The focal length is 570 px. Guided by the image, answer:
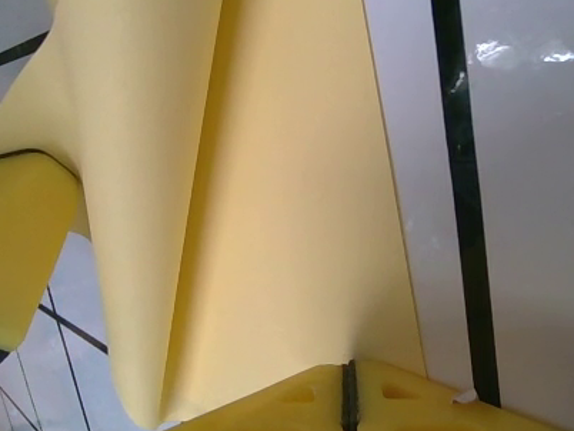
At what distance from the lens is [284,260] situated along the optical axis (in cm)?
10.1

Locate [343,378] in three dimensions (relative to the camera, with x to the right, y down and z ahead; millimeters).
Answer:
(8, 24, 83)

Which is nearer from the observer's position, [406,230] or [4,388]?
[406,230]

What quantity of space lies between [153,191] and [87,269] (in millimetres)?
100

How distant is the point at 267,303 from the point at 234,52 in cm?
4.7

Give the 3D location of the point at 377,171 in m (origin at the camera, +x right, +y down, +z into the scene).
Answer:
(0.013, -0.006, 0.077)

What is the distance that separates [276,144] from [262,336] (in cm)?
4.2

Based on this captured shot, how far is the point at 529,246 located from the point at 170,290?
0.078m

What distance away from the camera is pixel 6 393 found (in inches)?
15.92

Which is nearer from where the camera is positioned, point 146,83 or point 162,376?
point 146,83

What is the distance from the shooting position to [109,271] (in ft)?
0.378

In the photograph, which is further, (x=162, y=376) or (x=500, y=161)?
(x=162, y=376)

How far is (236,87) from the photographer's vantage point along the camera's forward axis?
96mm

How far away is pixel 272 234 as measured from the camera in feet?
0.332

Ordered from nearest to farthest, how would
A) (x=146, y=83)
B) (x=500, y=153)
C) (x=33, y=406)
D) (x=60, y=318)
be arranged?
(x=500, y=153)
(x=146, y=83)
(x=60, y=318)
(x=33, y=406)

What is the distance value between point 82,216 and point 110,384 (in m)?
0.097

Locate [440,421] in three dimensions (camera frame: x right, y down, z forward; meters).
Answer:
(0.019, 0.026, 0.070)

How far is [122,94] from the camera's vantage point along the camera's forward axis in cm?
8.6

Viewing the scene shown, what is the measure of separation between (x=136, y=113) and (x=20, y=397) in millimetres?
332

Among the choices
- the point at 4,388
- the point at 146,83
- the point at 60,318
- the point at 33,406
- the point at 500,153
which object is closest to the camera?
the point at 500,153

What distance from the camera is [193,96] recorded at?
0.296ft

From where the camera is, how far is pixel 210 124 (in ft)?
0.344

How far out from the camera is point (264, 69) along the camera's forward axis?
90mm
